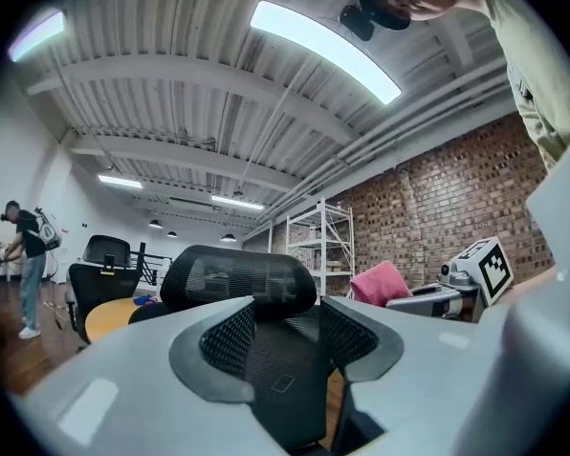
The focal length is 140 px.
the spot at [363, 204] depth estimate ... 1.97 m.
the spot at [215, 229] vs the spot at [338, 198] nearer ... The spot at [338, 198].
the spot at [201, 229] or the spot at [281, 198] farther away ... The spot at [201, 229].
d(the spot at [336, 282], the spot at [269, 166]) ... 2.52 m.
greater camera distance (the spot at [269, 166], the spot at [336, 282]) ... The spot at [269, 166].
